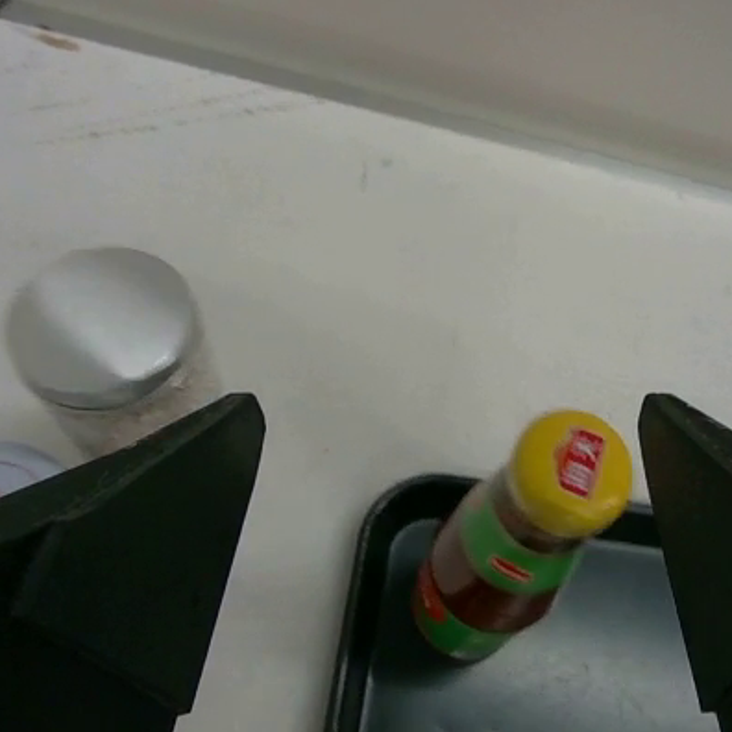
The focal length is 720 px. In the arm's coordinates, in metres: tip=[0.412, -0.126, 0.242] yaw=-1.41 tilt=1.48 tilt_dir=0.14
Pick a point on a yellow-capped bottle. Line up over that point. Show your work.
Yellow-capped bottle: pixel (494, 572)
Going straight down, the gripper lands at: (364, 628)
Error right in the picture ≈ 0.032 m
Error up in the picture ≈ -0.005 m (measured parallel to the ground, though from here the point appears above the landing spot)
Picture right, in the arm's axes = (cos(yaw), sin(yaw)) = (cos(-1.41), sin(-1.41)) = (0.160, -0.987)
Picture up, in the arm's axes = (-sin(yaw), cos(yaw)) = (0.987, 0.160)
Move = error right × picture right + error up × picture up = 0.032 × (0.160, -0.987) + (-0.005) × (0.987, 0.160) = (0.000, -0.032) m
Target = tip + move = (0.412, -0.126) + (0.000, -0.032) = (0.412, -0.158) m
Length of the move = √(0.000² + (-0.032)²) = 0.032 m
Lined up to begin with (within 0.02 m)? 0.032 ≥ 0.02, so no
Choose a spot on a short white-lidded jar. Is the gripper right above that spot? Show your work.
Short white-lidded jar: pixel (104, 335)
Going straight down, the gripper lands at: (364, 628)
Error right in the picture ≈ -0.100 m
Error up in the picture ≈ 0.059 m
Picture right, in the arm's axes = (cos(yaw), sin(yaw)) = (cos(-1.41), sin(-1.41)) = (0.160, -0.987)
Picture up, in the arm's axes = (-sin(yaw), cos(yaw)) = (0.987, 0.160)
Move = error right × picture right + error up × picture up = -0.100 × (0.160, -0.987) + 0.059 × (0.987, 0.160) = (0.042, 0.108) m
Target = tip + move = (0.412, -0.126) + (0.042, 0.108) = (0.454, -0.018) m
Length of the move = √(0.042² + 0.108²) = 0.116 m
Lined up (within 0.02 m)? 0.116 ≥ 0.02, so no
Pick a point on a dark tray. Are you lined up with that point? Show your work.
Dark tray: pixel (592, 686)
Going straight down, the gripper lands at: (364, 628)
Error right in the picture ≈ 0.111 m
Error up in the picture ≈ -0.018 m
Picture right, in the arm's axes = (cos(yaw), sin(yaw)) = (cos(-1.41), sin(-1.41)) = (0.160, -0.987)
Picture up, in the arm's axes = (-sin(yaw), cos(yaw)) = (0.987, 0.160)
Move = error right × picture right + error up × picture up = 0.111 × (0.160, -0.987) + (-0.018) × (0.987, 0.160) = (0.000, -0.112) m
Target = tip + move = (0.412, -0.126) + (0.000, -0.112) = (0.412, -0.238) m
Length of the move = √(0.000² + (-0.112)²) = 0.112 m
Lined up (within 0.02 m)? 0.112 ≥ 0.02, so no
